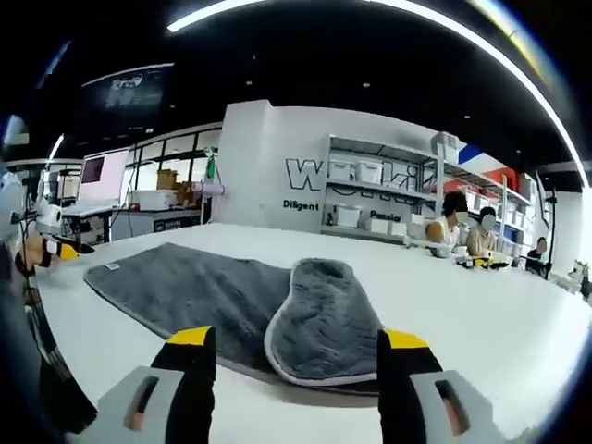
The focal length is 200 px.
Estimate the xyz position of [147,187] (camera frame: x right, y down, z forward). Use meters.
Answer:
(-3.704, -1.283, 3.667)

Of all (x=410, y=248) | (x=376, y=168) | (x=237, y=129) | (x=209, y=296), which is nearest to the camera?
(x=209, y=296)

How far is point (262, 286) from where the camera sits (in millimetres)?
344

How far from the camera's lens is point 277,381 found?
0.150 m

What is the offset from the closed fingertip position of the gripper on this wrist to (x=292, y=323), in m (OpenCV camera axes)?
(-0.017, 0.046, 0.093)

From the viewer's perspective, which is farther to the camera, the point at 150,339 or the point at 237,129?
the point at 237,129

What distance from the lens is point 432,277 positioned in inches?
19.76

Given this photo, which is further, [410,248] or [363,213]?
[363,213]

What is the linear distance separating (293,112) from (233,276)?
3.008 meters

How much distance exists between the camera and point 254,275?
1.289 ft

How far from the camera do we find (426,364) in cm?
5.8

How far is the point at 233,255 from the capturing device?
55.1 centimetres

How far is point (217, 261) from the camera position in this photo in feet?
1.465

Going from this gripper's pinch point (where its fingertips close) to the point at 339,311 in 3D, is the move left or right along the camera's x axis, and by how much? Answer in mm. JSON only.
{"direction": "right", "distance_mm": 47}

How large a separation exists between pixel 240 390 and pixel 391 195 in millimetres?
2929

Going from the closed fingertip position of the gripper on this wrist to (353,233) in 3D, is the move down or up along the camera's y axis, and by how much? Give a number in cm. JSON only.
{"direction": "up", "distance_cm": 11.9}

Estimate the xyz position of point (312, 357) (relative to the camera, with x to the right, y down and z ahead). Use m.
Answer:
(0.014, 0.114, 0.164)

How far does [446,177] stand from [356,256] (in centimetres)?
287.2

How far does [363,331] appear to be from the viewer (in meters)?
0.214

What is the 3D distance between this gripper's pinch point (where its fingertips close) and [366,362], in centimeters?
8.2

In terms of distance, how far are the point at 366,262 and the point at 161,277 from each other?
23.42 inches

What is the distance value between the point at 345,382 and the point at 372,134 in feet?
10.101

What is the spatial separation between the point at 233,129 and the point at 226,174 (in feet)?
2.361

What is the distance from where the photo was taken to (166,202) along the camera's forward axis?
1898 mm

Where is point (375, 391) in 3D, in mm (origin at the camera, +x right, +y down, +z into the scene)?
(73, 143, 131)

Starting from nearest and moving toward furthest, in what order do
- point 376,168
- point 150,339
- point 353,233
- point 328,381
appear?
point 328,381 → point 150,339 → point 376,168 → point 353,233

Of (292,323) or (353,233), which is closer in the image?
(292,323)
